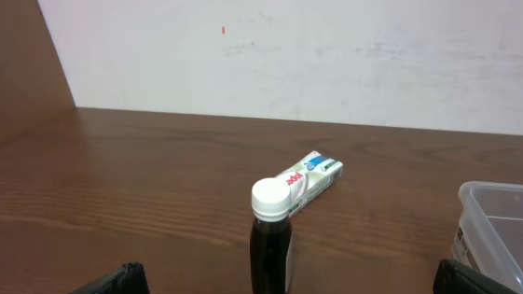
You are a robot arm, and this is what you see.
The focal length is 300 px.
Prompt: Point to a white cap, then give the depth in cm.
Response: x=271, y=199, 22.6 centimetres

